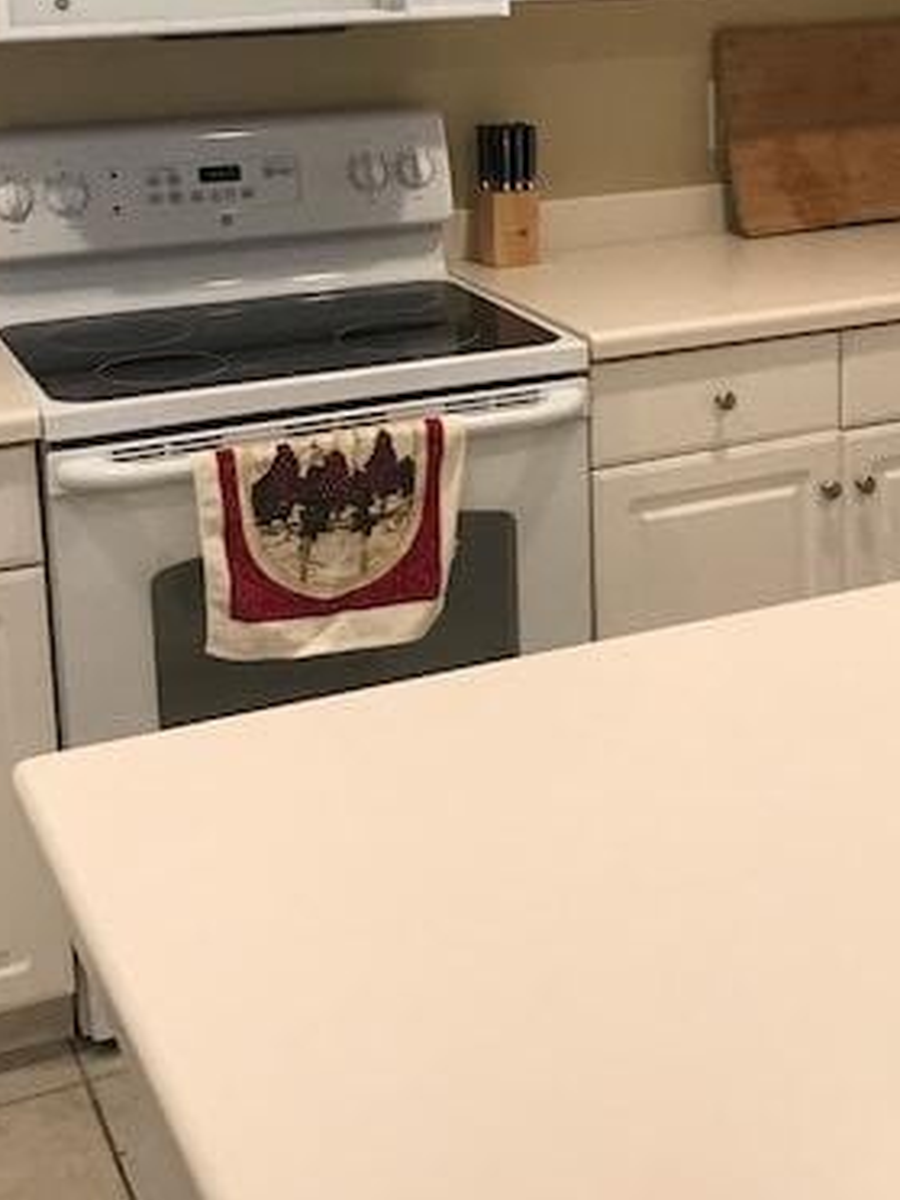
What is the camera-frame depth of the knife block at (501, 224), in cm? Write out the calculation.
Opposite edges: (505, 189), (504, 269)
Physical size parallel to the image plane ~ 13.0 cm
Size in the image = sqrt((505 - 504)**2 + (269 - 189)**2) = 80 px
Focal length ~ 2090 px
Distance = focal length * physical size / size in the image = 2090 * 13.0 / 80 = 339.6 cm
